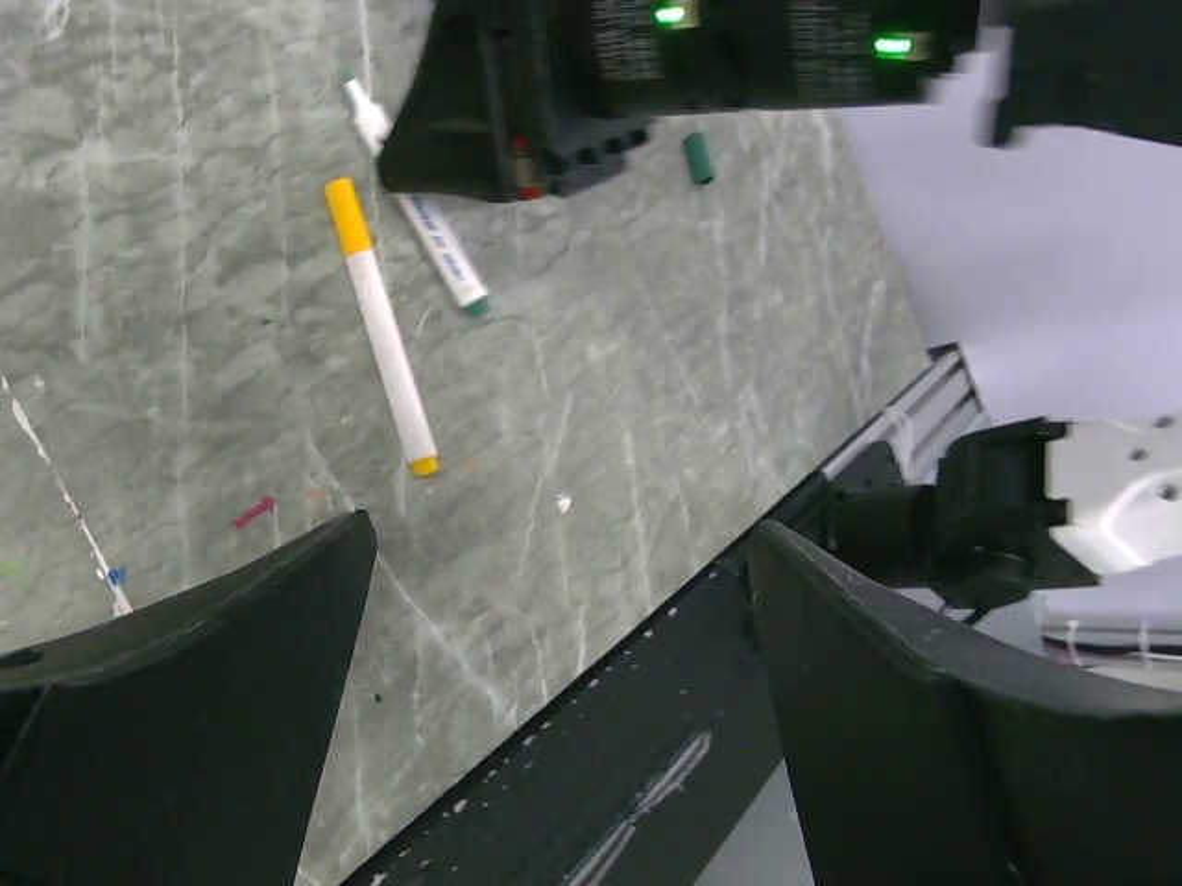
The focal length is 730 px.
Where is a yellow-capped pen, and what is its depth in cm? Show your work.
Position in the image: (388, 346)
Edges: (335, 179), (427, 475)
Span in pixels = sqrt((427 - 335)^2 + (475 - 179)^2) = 310 px
Physical span ≈ 12.4 cm
Depth = focal length * physical span / span in pixels = 730 * 12.4 / 310 = 29.2 cm
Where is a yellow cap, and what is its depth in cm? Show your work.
Position in the image: (338, 192)
Edges: (336, 179), (358, 251)
Span in pixels = sqrt((358 - 336)^2 + (251 - 179)^2) = 75 px
Physical span ≈ 3.0 cm
Depth = focal length * physical span / span in pixels = 730 * 3.0 / 75 = 29.2 cm
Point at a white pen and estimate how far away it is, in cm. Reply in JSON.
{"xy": [372, 120], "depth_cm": 31.0}
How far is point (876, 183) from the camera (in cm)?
64.5
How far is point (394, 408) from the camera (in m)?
0.289
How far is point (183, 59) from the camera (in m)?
0.263
